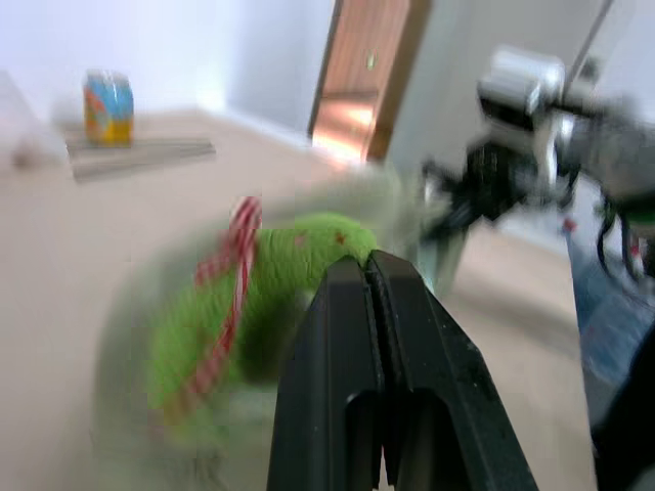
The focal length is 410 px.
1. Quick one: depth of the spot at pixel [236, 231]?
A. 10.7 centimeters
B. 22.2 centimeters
A
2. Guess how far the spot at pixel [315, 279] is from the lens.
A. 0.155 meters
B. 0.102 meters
B
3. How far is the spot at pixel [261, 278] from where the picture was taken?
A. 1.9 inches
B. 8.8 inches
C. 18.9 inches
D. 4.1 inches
D
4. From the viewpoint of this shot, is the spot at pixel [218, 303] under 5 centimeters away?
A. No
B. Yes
A
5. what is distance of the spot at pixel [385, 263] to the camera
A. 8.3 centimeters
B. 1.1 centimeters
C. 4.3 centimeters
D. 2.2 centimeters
A
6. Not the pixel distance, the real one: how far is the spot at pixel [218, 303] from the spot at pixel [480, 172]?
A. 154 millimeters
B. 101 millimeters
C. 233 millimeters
C
